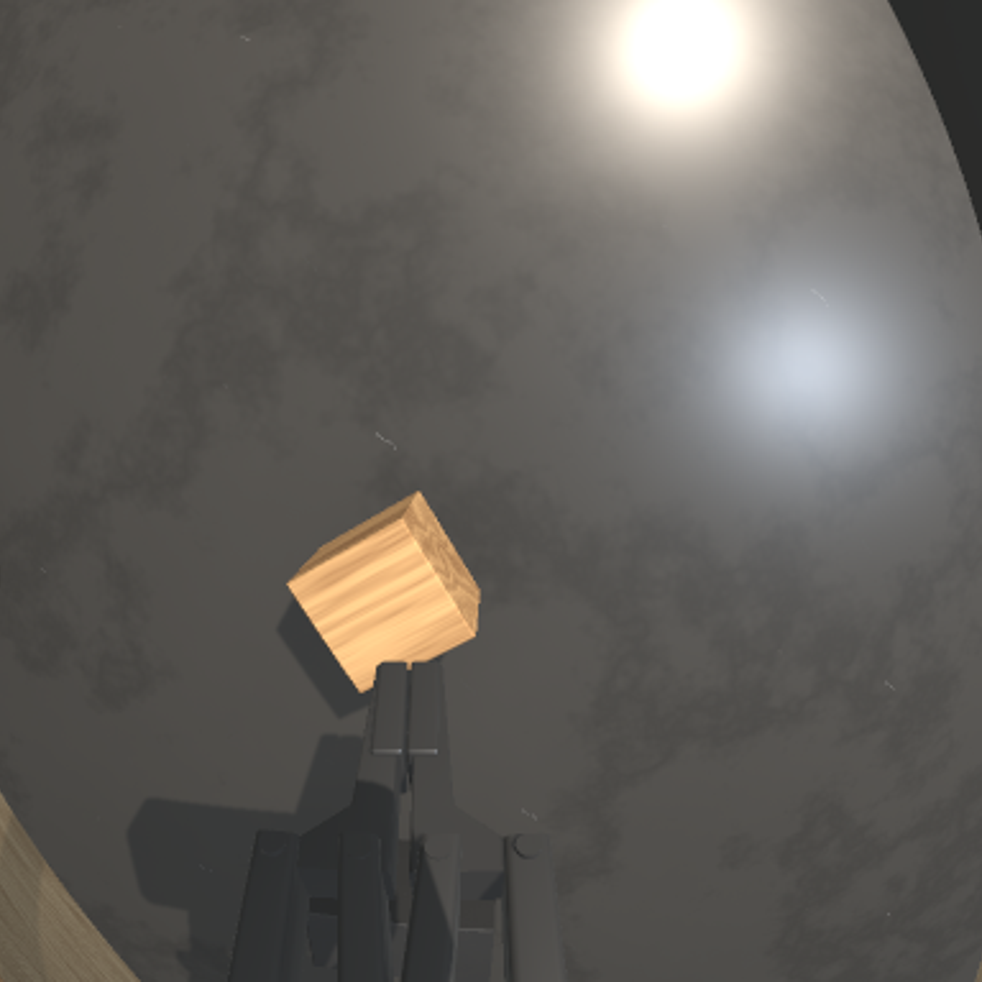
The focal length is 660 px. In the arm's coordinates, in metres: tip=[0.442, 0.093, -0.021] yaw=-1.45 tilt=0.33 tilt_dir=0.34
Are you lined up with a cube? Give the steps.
Cube: at (389, 592)
Spot straight below the gripper: (431, 609)
Offset right in the image ~ -0.013 m
Offset up in the image ~ 0.005 m
Image right, in the arm's axes = (cos(yaw), sin(yaw)) = (cos(-1.45), sin(-1.45)) = (0.121, -0.993)
Image up, in the arm's axes = (-sin(yaw), cos(yaw)) = (0.993, 0.121)
Move = offset right * image right + offset up * image up = -0.013 * (0.121, -0.993) + 0.005 * (0.993, 0.121) = (0.003, 0.014) m
New position = tip + move = (0.442, 0.093) + (0.003, 0.014) = (0.445, 0.107) m
Distance to move = sqrt(0.003**2 + 0.014**2) = 0.014 m
Lined up (within 0.02 m)? 0.014 < 0.02, so yes
